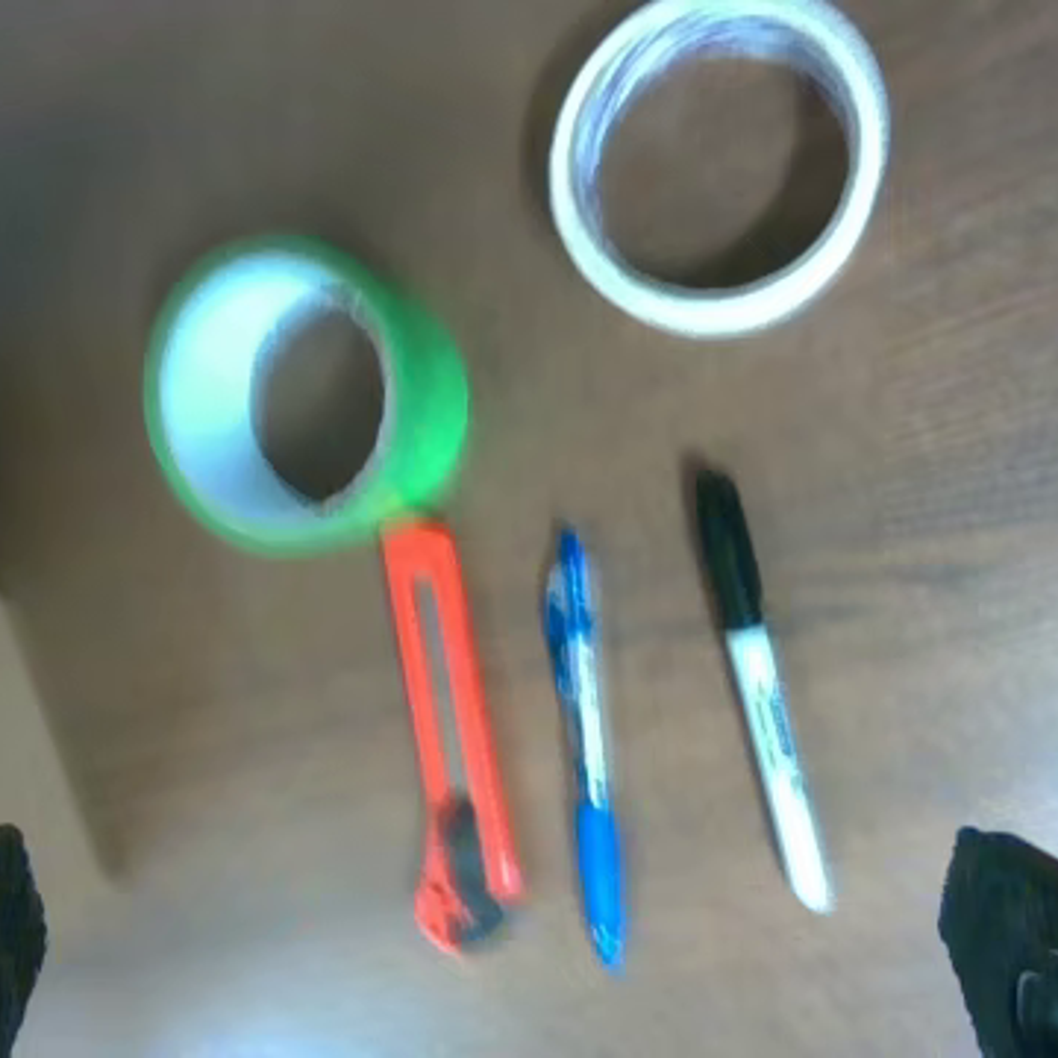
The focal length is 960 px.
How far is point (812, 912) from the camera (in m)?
0.30
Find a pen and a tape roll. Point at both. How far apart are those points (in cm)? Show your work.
Pen: pixel (727, 553), depth: about 28.9 cm
Tape roll: pixel (263, 283), depth: about 29.2 cm
Difference across the image: about 16.4 cm
Depth difference = 29.2 - 28.9 = 0.3 cm
Straight-line distance = sqrt(difference across the image^2 + depth difference^2) = sqrt(16.4^2 + 0.3^2) = 16.4 cm
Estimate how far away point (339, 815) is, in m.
0.35
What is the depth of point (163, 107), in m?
0.35
